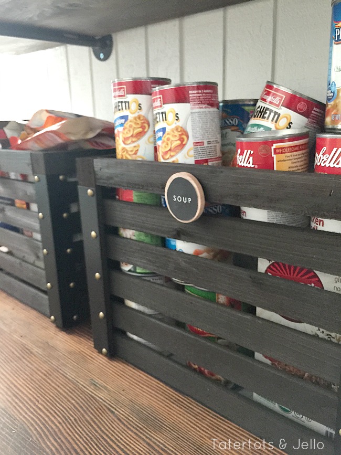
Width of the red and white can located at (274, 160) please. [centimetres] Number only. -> 7.9
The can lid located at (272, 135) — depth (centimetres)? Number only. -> 67.5
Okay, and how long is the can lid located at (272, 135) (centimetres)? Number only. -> 8.2
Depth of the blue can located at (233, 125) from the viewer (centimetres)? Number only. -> 80.4
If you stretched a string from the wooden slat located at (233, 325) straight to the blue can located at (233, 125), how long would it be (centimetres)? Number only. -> 26.4
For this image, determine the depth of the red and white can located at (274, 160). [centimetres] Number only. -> 66.8
